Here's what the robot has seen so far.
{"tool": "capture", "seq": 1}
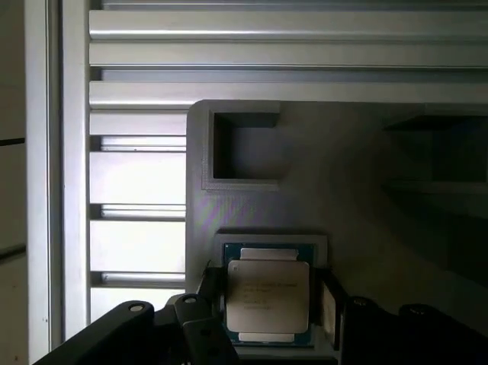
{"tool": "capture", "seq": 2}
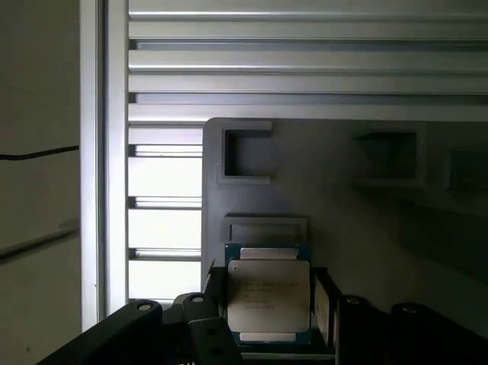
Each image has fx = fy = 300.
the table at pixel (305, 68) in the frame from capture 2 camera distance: 0.223 m
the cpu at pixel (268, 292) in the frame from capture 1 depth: 0.155 m
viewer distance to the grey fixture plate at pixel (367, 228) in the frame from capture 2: 0.219 m
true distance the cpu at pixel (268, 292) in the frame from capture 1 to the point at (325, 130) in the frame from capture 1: 0.091 m
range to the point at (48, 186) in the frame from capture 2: 1.062 m
